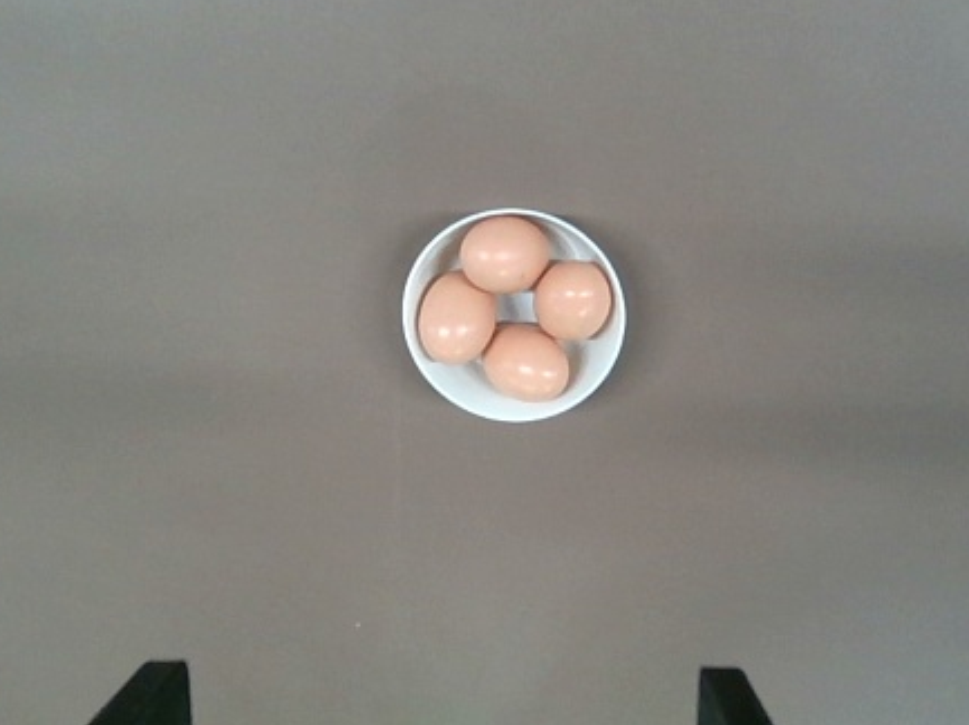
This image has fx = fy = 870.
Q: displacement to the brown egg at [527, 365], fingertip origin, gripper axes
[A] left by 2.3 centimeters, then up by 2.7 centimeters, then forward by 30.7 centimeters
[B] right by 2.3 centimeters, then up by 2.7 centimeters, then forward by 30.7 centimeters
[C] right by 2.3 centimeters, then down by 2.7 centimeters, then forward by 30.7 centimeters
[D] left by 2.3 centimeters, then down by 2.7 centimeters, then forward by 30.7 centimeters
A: [B]
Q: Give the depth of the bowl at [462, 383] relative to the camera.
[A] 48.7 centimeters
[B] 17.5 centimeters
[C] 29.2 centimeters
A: [A]
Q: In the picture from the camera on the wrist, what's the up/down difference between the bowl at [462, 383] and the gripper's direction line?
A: up by 1.5 centimeters
